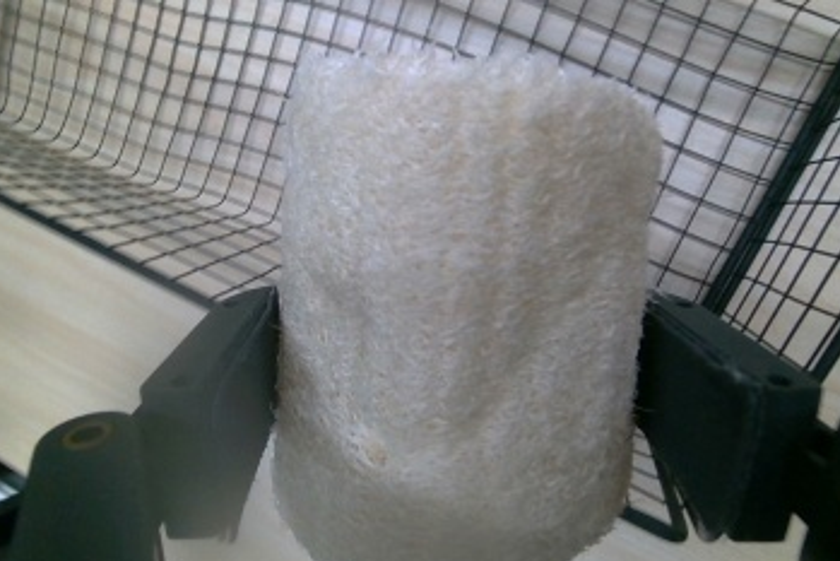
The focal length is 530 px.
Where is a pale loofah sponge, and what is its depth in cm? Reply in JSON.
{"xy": [460, 302], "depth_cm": 6.9}
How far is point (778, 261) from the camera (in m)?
0.178
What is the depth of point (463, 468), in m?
0.075
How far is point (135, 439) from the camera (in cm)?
6.3
